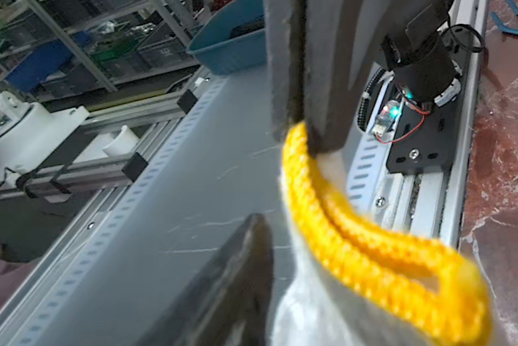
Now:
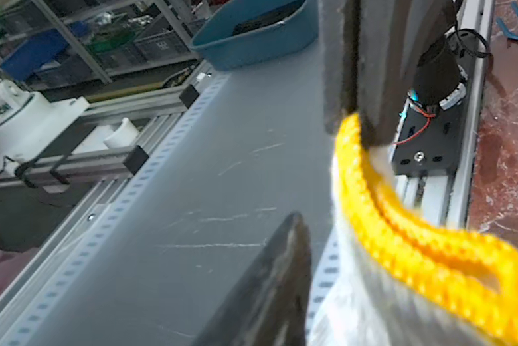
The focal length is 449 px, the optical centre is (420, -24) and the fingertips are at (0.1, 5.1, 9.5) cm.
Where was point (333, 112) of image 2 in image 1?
[280, 121]
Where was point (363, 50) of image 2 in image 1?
[309, 60]
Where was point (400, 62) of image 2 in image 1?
[349, 70]
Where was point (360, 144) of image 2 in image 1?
[307, 154]
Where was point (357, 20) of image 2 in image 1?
[303, 30]
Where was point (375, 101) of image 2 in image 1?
[321, 110]
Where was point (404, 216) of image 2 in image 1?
[355, 221]
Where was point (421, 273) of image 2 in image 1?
[367, 279]
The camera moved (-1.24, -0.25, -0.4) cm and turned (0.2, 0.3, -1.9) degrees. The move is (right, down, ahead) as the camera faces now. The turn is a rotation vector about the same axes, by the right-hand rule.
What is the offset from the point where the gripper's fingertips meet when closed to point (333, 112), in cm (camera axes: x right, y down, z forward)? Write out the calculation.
Same point in image 1: (280, 121)
Lens distortion: small
Corrected for the turn = (280, 121) rotated by (-0.2, -0.3, 1.9) degrees = (272, 118)
Shift in x = 272 - 333 = -61 px
Pixels from centre = 272 - 420 = -148 px
Depth = (focal length * move right - pixels from centre * move ahead) / shift = (449 * (-1.24) - (-148) * (-0.4)) / (-61) = (-556.76 - 59.2) / (-61) = -615.96 / (-61) = 10.1 cm
Right of the camera: about -2.0 cm
Down from the camera: about 2.8 cm
Offset = (right, down, depth) - fingertips = (-2.0, 2.8, 10.1) - (0.1, 5.1, 9.5) = (-2.1, -2.3, 0.6) cm
If I closed now, would that point be between the fingertips? maybe
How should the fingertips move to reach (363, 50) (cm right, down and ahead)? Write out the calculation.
Same point in image 1: (309, 60)
Lens distortion: small
Corrected for the turn = (309, 60) rotated by (-0.2, -0.3, 1.9) degrees = (304, 58)
Shift in x = 304 - 363 = -59 px
Pixels from centre = 304 - 420 = -116 px
Depth = (focal length * move right - pixels from centre * move ahead) / shift = (449 * (-1.24) - (-116) * (-0.4)) / (-59) = (-556.76 - 46.4) / (-59) = -603.16 / (-59) = 10.2 cm
Right of the camera = (x - centre x) * depth / focal length = (363 - 420) * 10.2 / 449 = -1.3 cm
Down from the camera = (y - centre y) * depth / focal length = (50 - (-24)) * 10.2 / 449 = 1.7 cm
Offset = (right, down, depth) - fingertips = (-1.3, 1.7, 10.2) - (0.1, 5.1, 9.5) = (-1.4, -3.4, 0.7) cm
If I closed now, would that point be between the fingertips? no
